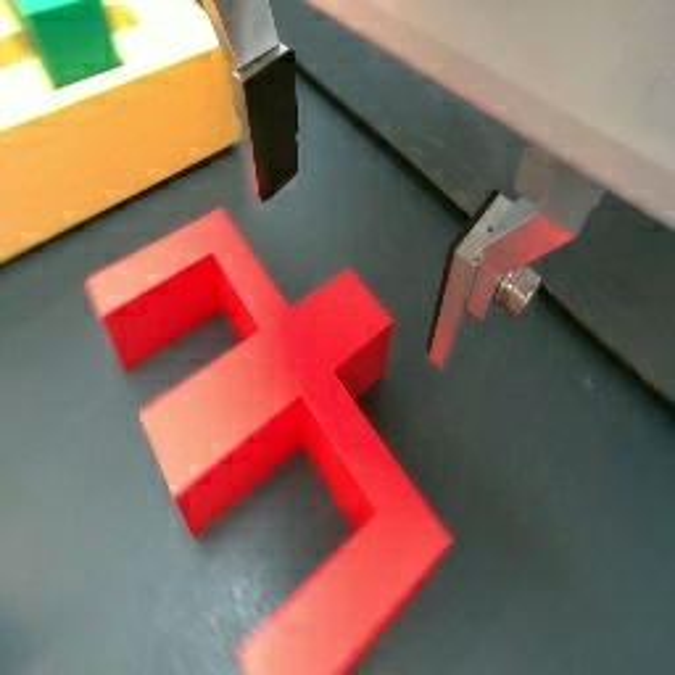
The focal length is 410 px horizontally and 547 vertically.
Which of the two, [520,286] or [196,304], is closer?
[520,286]

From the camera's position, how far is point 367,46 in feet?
0.956

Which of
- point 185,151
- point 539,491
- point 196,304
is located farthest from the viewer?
point 185,151

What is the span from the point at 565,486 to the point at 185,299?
0.598 ft

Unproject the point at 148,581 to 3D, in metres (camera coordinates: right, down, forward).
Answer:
(-0.067, 0.068, 0.151)

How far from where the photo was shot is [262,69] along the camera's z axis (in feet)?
0.481

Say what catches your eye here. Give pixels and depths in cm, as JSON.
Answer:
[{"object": "board", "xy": [117, 146], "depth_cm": 23.0}]

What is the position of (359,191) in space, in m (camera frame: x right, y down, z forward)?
(0.019, -0.071, 0.268)

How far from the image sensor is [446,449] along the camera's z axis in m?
0.182

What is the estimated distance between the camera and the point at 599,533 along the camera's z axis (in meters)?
0.166

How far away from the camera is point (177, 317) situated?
199mm

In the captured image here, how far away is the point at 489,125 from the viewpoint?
0.788 feet

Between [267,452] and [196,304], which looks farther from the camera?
[196,304]

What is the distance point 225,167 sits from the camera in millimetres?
273

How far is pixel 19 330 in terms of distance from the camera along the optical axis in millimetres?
203

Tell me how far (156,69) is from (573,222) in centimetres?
22.1

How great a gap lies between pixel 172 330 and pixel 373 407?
0.101 metres

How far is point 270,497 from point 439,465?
0.239 feet
